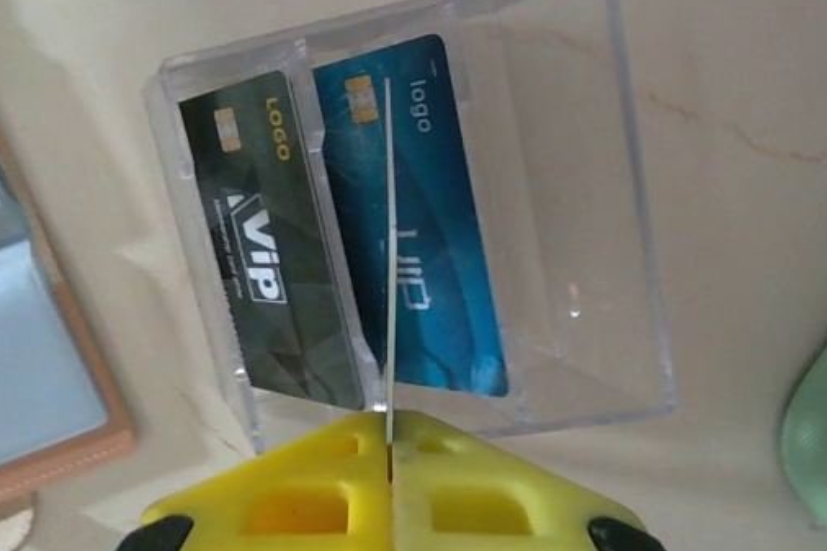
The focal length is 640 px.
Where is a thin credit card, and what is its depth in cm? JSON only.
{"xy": [447, 337], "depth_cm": 15.7}
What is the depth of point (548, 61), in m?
0.195
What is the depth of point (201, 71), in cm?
18.2
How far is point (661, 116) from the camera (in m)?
0.200
